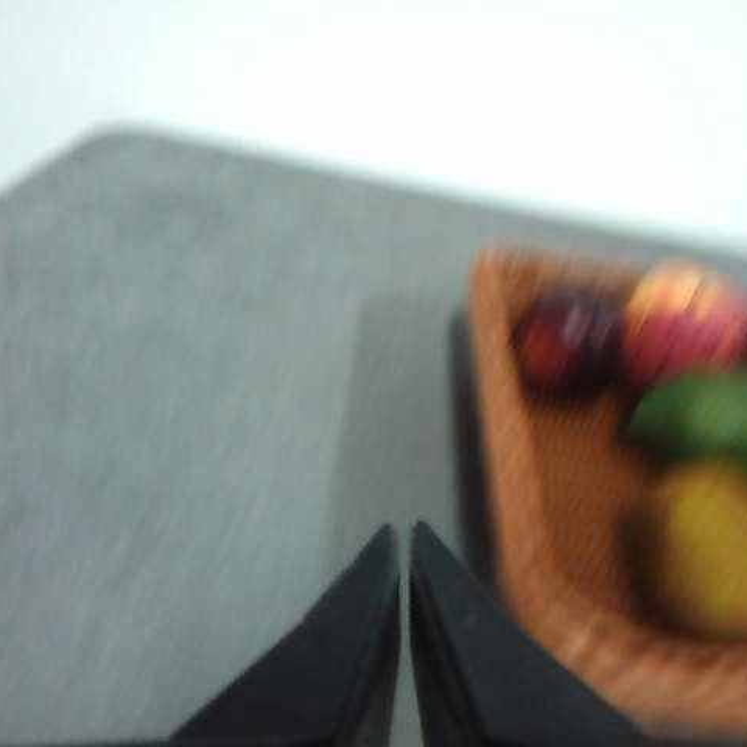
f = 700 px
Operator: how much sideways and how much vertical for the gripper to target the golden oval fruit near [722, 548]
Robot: Right by 12.1 centimeters / down by 8.7 centimeters
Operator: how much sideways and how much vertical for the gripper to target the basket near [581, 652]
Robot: Right by 5.1 centimeters / down by 7.9 centimeters
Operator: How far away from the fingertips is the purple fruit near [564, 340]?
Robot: 27.2 centimeters
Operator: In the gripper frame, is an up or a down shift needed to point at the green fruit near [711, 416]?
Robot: Down
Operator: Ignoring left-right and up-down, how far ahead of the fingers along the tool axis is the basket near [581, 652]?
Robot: 6.2 centimeters
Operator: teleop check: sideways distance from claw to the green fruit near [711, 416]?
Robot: Right by 14.8 centimeters
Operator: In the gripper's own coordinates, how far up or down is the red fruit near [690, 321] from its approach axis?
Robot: Down by 3.7 centimeters
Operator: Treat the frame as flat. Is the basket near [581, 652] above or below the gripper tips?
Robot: Below
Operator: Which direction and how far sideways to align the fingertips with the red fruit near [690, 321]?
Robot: Right by 15.4 centimeters
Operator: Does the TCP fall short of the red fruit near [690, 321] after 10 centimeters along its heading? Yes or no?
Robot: Yes
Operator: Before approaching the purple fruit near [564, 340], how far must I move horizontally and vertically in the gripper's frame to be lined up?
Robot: Right by 8.4 centimeters / down by 4.4 centimeters
